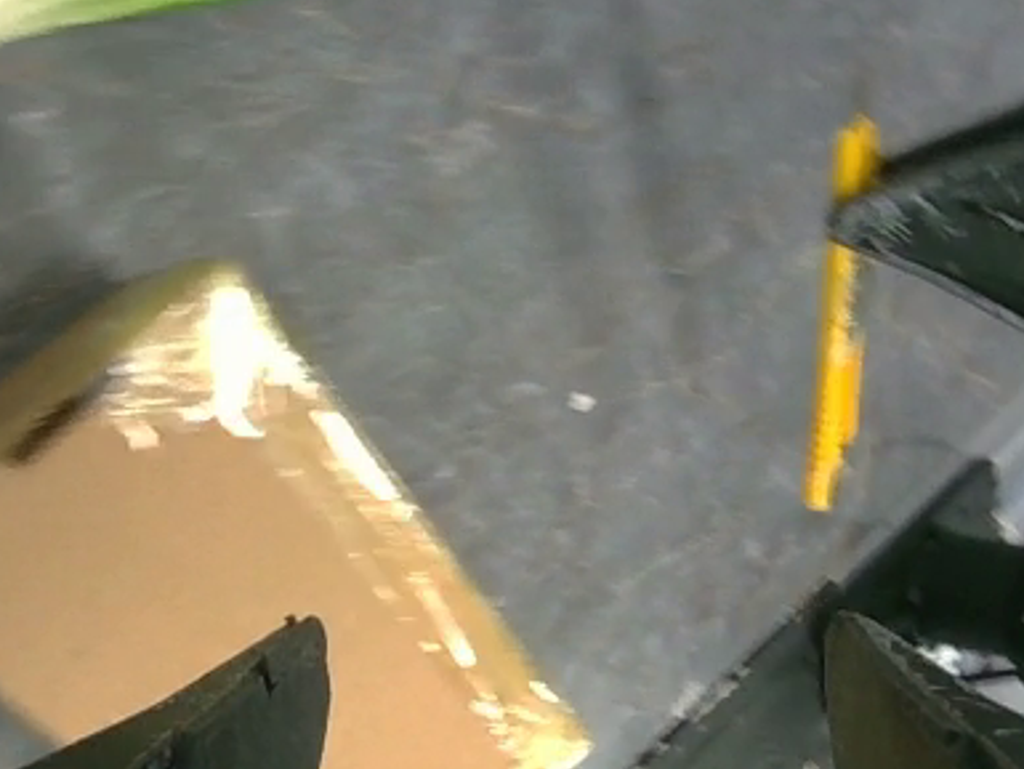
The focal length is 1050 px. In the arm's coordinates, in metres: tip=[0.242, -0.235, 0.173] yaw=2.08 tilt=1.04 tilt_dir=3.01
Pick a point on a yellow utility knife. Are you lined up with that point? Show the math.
Yellow utility knife: at (833, 427)
Going straight down, the gripper lands at: (209, 557)
Offset right in the image ≈ 0.192 m
Offset up in the image ≈ 0.024 m
Image right, in the arm's axes = (cos(yaw), sin(yaw)) = (cos(2.08), sin(2.08)) = (-0.487, 0.873)
Image up, in the arm's axes = (-sin(yaw), cos(yaw)) = (-0.873, -0.487)
Move = offset right × image right + offset up × image up = 0.192 × (-0.487, 0.873) + 0.024 × (-0.873, -0.487) = (-0.114, 0.156) m
Goal = tip + move = (0.242, -0.235) + (-0.114, 0.156) = (0.128, -0.079) m
Length of the move = √((-0.114)² + 0.156²) = 0.193 m
Lined up (within 0.02 m)? 0.193 ≥ 0.02, so no
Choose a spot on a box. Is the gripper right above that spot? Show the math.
Box: at (160, 493)
Going straight down, the gripper lands at: (209, 557)
Offset right in the image ≈ -0.011 m
Offset up in the image ≈ 0.015 m
Image right, in the arm's axes = (cos(yaw), sin(yaw)) = (cos(2.08), sin(2.08)) = (-0.487, 0.873)
Image up, in the arm's axes = (-sin(yaw), cos(yaw)) = (-0.873, -0.487)
Move = offset right × image right + offset up × image up = -0.011 × (-0.487, 0.873) + 0.015 × (-0.873, -0.487) = (-0.008, -0.017) m
Goal = tip + move = (0.242, -0.235) + (-0.008, -0.017) = (0.234, -0.252) m
Length of the move = √((-0.008)² + (-0.017)²) = 0.019 m
Lined up (within 0.02 m)? 0.019 < 0.02, so yes
